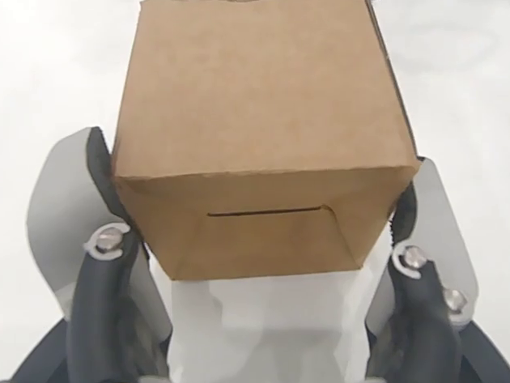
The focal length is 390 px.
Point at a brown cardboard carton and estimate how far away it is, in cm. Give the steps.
Pixel: (265, 151)
Opposite edges: (115, 140), (407, 123)
Size in the image = sqrt((407 - 115)^2 + (140 - 123)^2) = 292 px
True size: about 8.0 cm
Depth = focal length * true size / size in the image = 390 * 8.0 / 292 = 10.7 cm
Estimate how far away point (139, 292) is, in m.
0.09
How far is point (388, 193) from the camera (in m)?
0.11
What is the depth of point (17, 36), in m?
0.26
